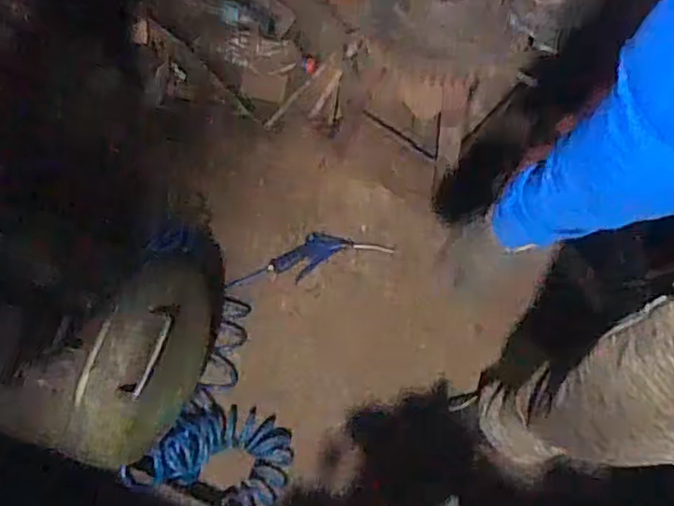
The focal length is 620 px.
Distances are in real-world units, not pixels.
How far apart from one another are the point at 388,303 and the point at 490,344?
23.5 centimetres

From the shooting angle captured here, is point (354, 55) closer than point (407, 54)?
No

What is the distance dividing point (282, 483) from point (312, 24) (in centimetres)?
94.1

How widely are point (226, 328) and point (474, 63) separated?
0.73 metres

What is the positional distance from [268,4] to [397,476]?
1002 mm

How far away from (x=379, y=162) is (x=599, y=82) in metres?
0.53

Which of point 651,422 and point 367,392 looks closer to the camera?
point 651,422

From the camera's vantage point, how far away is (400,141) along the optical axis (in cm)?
140.5

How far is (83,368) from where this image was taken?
0.85 meters

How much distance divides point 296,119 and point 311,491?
770mm

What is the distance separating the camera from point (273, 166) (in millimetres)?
1423

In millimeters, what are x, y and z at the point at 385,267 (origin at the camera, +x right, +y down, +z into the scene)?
(108, 33, 1394)

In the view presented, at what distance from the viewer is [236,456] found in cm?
120.5

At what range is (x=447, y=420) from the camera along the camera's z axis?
49.02 inches

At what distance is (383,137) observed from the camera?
1.40 m

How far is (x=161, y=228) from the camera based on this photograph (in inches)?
43.39

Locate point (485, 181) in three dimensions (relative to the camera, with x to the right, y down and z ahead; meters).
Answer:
(0.311, -0.149, 1.297)

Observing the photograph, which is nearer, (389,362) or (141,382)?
(141,382)

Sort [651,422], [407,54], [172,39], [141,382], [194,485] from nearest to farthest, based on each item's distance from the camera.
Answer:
[651,422], [141,382], [407,54], [194,485], [172,39]

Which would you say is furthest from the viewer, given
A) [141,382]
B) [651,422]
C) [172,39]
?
[172,39]

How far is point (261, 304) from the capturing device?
1.35 m

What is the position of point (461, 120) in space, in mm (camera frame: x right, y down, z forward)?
(248, -263, 1233)

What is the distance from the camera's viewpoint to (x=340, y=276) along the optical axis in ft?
4.55
